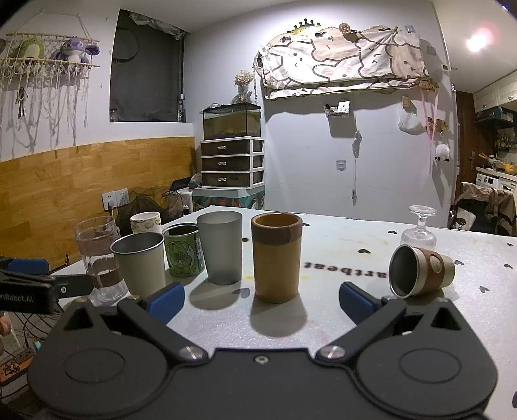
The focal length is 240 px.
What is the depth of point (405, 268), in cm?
33.9
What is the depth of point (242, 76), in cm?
119.6
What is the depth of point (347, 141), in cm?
118.2
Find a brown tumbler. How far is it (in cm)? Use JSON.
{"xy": [275, 232], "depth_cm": 30.3}
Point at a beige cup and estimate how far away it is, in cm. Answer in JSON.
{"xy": [149, 220], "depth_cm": 42.6}
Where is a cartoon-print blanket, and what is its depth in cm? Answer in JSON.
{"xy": [329, 60], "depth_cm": 104.6}
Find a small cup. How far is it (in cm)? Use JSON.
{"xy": [435, 271], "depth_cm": 28.4}
